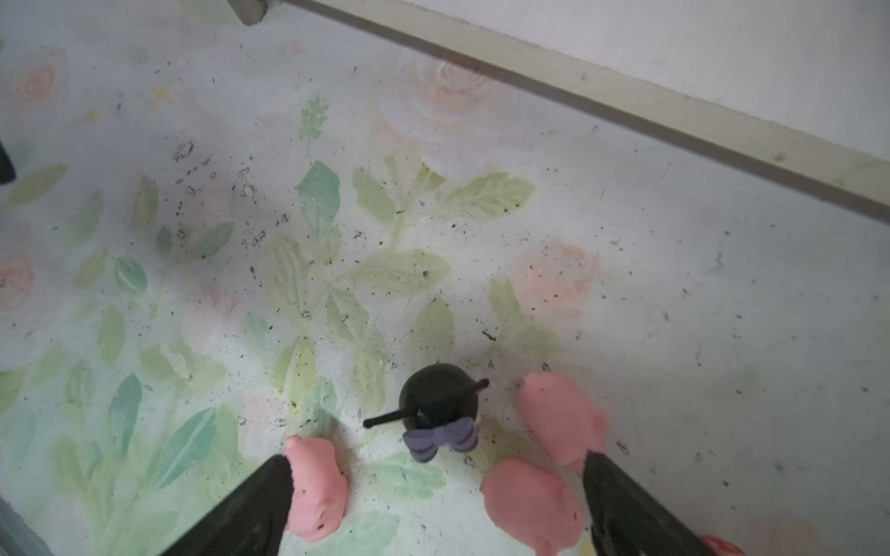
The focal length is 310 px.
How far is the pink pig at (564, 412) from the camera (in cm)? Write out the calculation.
Physical span ≈ 3.0 cm
Edge pixels: (538, 441), (582, 393)
Span in pixels = √((582 − 538)² + (441 − 393)²) = 65 px
Distance from the camera = focal length × physical span / span in pixels = 310 × 3.0 / 65 = 14.3 cm
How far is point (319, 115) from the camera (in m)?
0.228
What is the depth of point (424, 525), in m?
0.165
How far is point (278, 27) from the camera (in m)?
0.252
